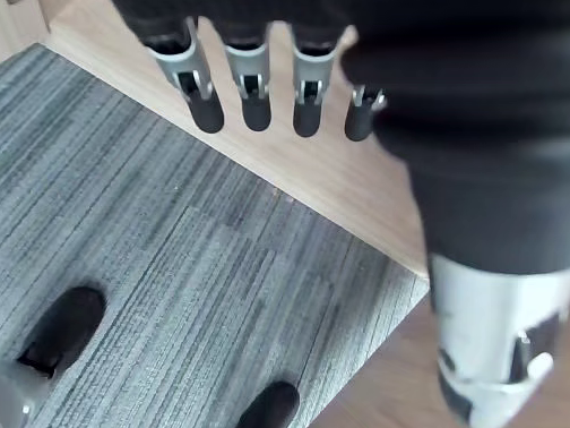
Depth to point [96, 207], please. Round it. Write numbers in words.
Fifty-four centimetres.
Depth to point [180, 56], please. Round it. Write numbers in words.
Eleven centimetres.
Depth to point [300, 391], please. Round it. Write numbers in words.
Fifty-nine centimetres.
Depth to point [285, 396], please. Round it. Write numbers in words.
Fifty-six centimetres.
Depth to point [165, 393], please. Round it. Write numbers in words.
Fifty-two centimetres.
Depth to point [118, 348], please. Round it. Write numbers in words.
Fifty-one centimetres.
